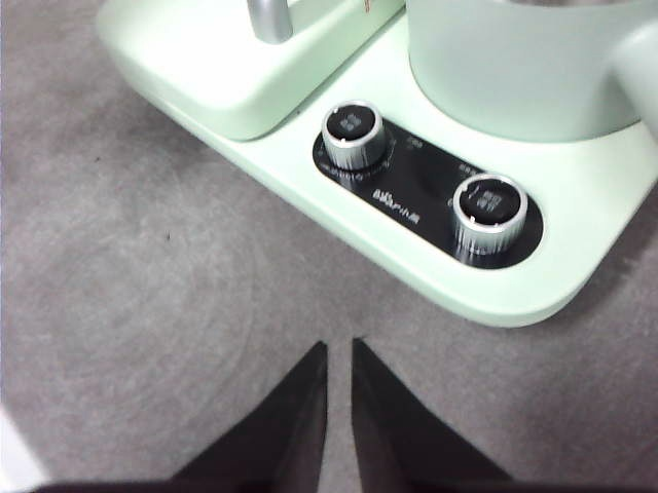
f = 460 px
Query: Find the depth of the point at column 494, row 232. Report lengths in cm. Leave out the unit.
Result: 20.8
Query: the camera and the point at column 519, row 407 less than 19 centimeters apart?
Result: no
Query: What's the range from the camera to the point at column 637, row 415 (cm)? Leave out the unit.
Result: 22.8
Query: For this image, determine the depth of the point at column 141, row 251. Report lengths in cm. Leave out the unit.
Result: 33.0
Query: Hey, which is nearer the camera, the point at column 78, row 106 or the point at column 335, row 141?
Result: point at column 335, row 141
